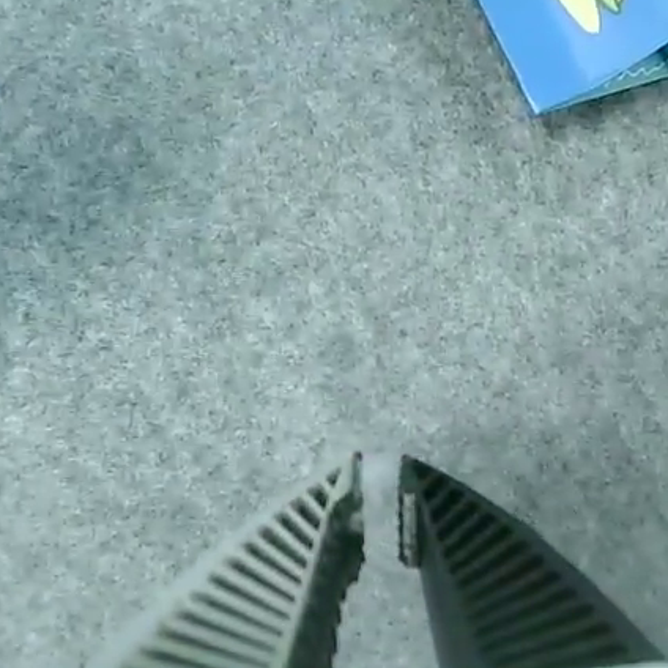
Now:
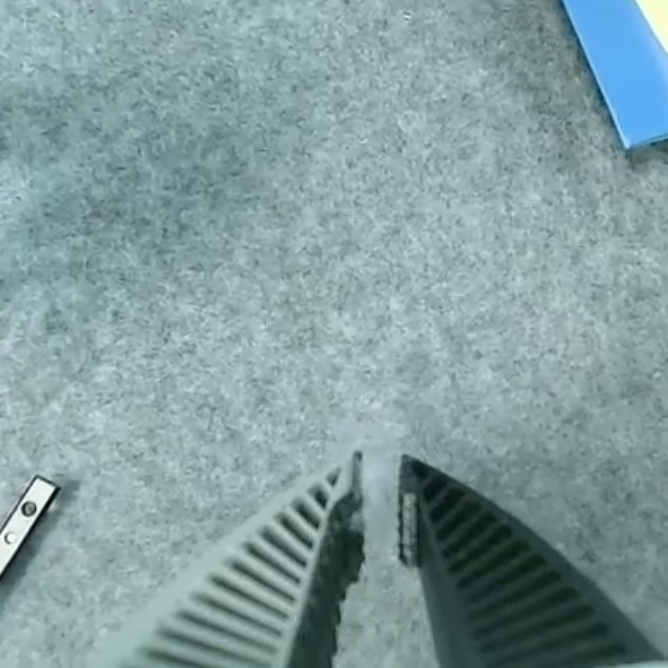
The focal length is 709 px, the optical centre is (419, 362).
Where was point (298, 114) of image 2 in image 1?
[204, 100]
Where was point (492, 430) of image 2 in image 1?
[421, 408]
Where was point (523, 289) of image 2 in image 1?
[446, 264]
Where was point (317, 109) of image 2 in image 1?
[223, 94]
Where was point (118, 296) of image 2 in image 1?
[28, 297]
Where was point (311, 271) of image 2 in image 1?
[226, 259]
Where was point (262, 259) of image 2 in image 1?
[175, 249]
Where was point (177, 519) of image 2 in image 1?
[102, 518]
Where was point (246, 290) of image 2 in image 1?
[160, 282]
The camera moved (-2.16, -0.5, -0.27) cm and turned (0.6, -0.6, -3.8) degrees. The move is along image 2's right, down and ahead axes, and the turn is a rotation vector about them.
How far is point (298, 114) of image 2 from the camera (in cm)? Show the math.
Same point in image 1: (204, 100)
Lens distortion: small
Corrected for the turn = (204, 100) rotated by (-0.6, 0.6, 3.8) degrees = (230, 96)
Parallax in x = 230 - 298 = -68 px
Pixels from centre = 230 - 419 = -189 px
Depth = (focal length * move right - pixels from centre * move ahead) / parallax = (709 * (-2.16) - (-189) * (-0.27)) / (-68) = (-1531.44 - 51.03) / (-68) = -1582.47 / (-68) = 23.3 cm
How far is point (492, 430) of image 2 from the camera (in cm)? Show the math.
Same point in image 1: (421, 408)
Lens distortion: small
Corrected for the turn = (421, 408) rotated by (-0.6, 0.6, 3.8) degrees = (425, 416)
Parallax in x = 425 - 492 = -67 px
Pixels from centre = 425 - 419 = 6 px
Depth = (focal length * move right - pixels from centre * move ahead) / parallax = (709 * (-2.16) - 6 * (-0.27)) / (-67) = (-1531.44 - (-1.62)) / (-67) = -1529.82 / (-67) = 22.8 cm
